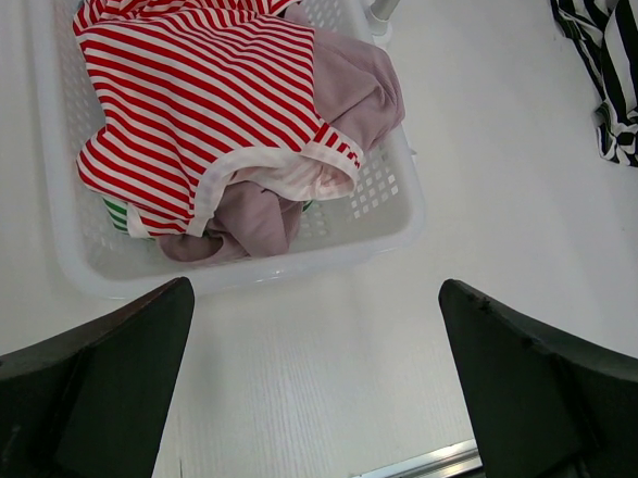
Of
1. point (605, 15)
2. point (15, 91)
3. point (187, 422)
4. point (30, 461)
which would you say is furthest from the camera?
point (605, 15)

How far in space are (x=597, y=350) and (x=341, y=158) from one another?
0.238 metres

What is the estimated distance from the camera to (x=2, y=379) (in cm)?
6.5

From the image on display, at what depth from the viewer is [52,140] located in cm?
27.4

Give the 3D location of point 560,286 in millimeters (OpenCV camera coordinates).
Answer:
(285, 56, 493)

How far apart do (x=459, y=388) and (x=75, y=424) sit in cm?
40.0

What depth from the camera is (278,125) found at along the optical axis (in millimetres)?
274

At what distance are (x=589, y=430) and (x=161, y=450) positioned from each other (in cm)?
33.5

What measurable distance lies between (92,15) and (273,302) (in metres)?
0.274

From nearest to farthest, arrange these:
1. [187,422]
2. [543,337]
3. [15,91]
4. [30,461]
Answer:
1. [30,461]
2. [543,337]
3. [187,422]
4. [15,91]

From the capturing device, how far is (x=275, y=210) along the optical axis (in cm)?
31.6

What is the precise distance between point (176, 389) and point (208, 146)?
202 mm

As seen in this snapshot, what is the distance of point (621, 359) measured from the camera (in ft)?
0.266

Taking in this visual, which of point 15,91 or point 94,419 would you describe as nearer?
point 94,419

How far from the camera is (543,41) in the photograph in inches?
24.71

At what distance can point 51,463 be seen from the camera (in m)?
0.073

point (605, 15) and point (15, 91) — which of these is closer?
point (15, 91)

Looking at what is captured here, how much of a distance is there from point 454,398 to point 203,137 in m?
0.335

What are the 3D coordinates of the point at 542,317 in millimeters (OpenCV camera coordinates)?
(253, 89, 472)

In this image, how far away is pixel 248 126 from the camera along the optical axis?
0.268 metres

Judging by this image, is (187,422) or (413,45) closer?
(187,422)

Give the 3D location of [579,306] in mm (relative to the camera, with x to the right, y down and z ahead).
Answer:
(308, 80, 492)

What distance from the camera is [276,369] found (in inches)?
14.62
